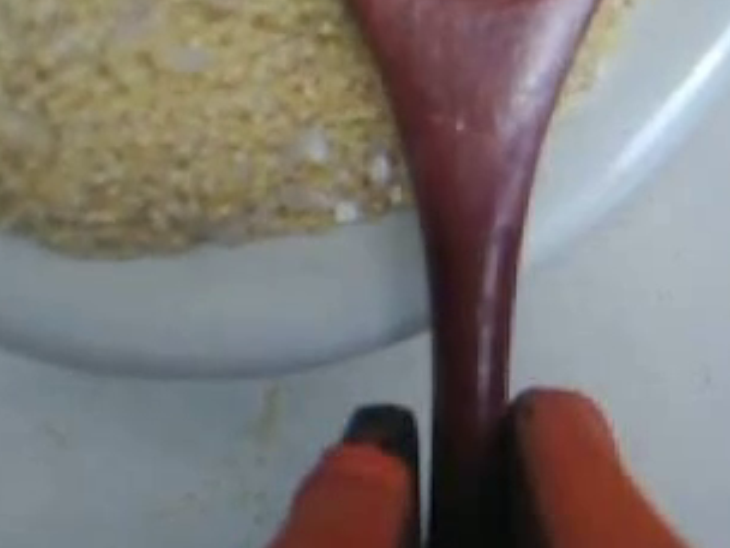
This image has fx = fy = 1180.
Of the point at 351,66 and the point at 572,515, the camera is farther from the point at 351,66.
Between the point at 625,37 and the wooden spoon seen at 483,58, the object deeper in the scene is the point at 625,37.
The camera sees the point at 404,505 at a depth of 10 centimetres.
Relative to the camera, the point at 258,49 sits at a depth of 12 centimetres.
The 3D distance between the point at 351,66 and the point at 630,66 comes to 4 centimetres.
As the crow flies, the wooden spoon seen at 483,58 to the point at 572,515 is 4 centimetres.
